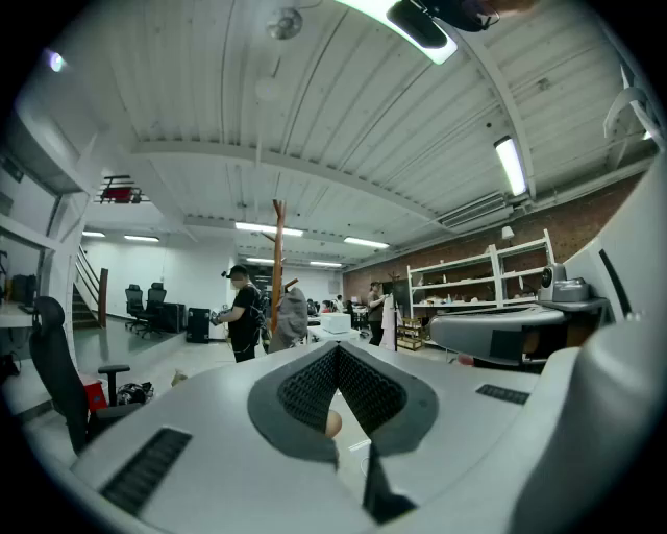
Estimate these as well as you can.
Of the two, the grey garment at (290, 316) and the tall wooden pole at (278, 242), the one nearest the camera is the grey garment.
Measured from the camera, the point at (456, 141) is 1.22 meters away.
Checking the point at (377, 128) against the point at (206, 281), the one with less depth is the point at (377, 128).
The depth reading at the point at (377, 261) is 5.03 meters.
